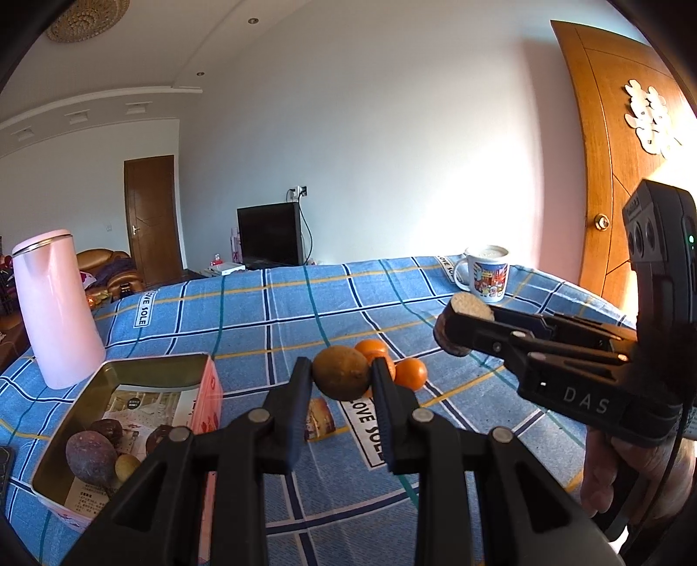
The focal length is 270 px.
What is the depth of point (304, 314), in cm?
42.8
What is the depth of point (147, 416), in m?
0.202
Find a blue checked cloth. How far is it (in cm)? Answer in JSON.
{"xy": [337, 511], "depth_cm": 13.3}
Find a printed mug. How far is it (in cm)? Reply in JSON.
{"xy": [487, 266], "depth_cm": 43.6}
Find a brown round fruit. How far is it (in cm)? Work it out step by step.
Pixel: (340, 368)
Edges: (340, 345), (340, 400)
Size in the image = 400 − 345 = 55 px
True size ≈ 2.4 cm
Distance from the camera = focal length × true size ÷ size in the image = 270 × 2.4 ÷ 55 = 11.8 cm
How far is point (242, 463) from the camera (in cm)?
5.6
